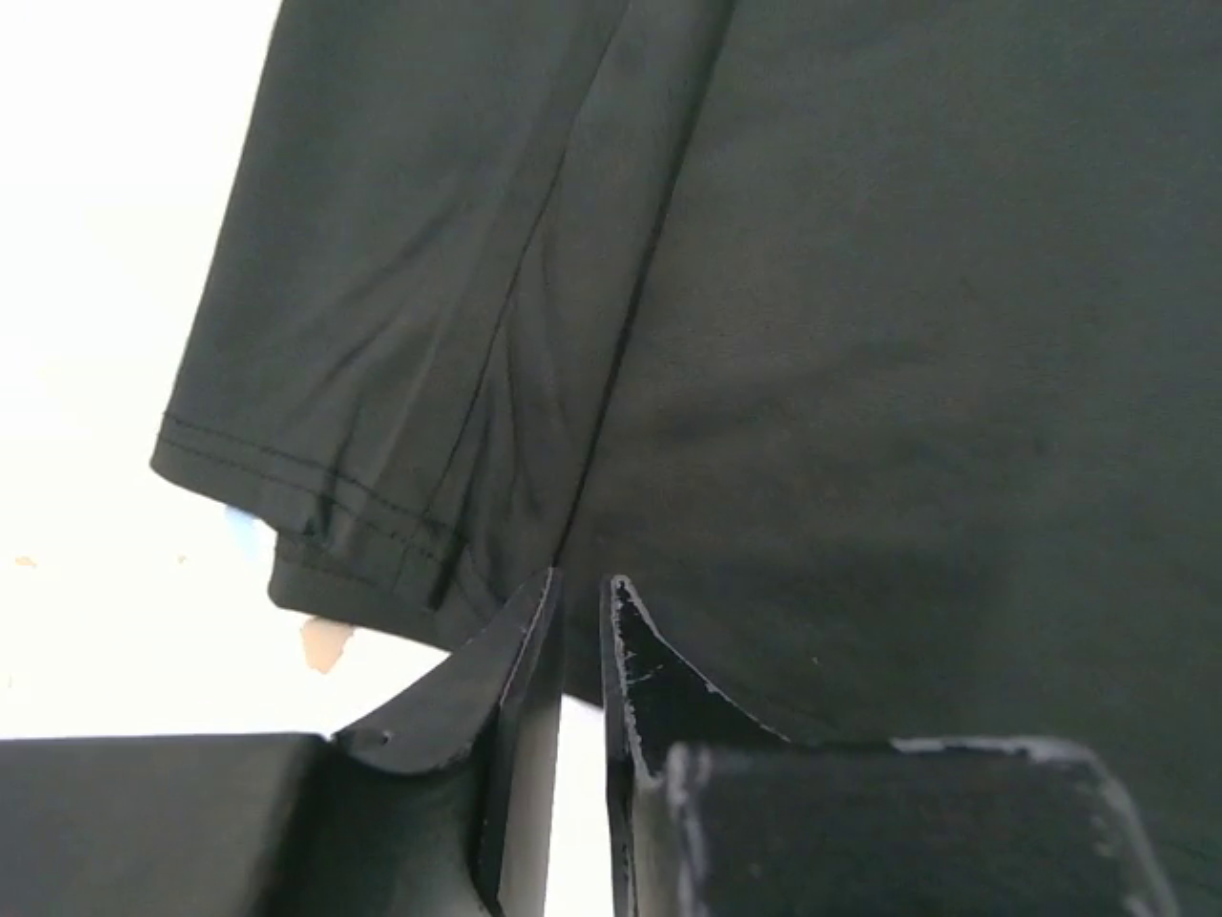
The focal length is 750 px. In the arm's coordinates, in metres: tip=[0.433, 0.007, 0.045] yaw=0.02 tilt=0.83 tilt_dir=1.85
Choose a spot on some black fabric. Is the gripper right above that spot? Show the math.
Black fabric: pixel (871, 262)
Spot straight below the gripper: (619, 562)
Error right in the image ≈ 0.056 m
Error up in the image ≈ 0.067 m
Image right, in the arm's axes = (cos(yaw), sin(yaw)) = (cos(0.02), sin(0.02)) = (1.000, 0.020)
Image up, in the arm's axes = (-sin(yaw), cos(yaw)) = (-0.020, 1.000)
Move = error right × image right + error up × image up = 0.056 × (1.000, 0.020) + 0.067 × (-0.020, 1.000) = (0.055, 0.068) m
New position = tip + move = (0.433, 0.007) + (0.055, 0.068) = (0.488, 0.075) m
Distance to move = √(0.055² + 0.068²) = 0.087 m
Lined up (within 0.02 m)? 0.087 ≥ 0.02, so no
